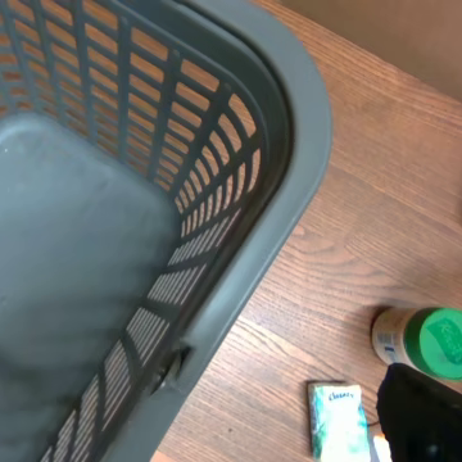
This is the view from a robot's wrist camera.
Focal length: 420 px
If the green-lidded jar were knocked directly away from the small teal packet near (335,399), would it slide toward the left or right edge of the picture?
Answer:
right
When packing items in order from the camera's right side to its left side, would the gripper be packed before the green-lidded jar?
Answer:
no
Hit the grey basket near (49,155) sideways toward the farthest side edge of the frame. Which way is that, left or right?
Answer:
right
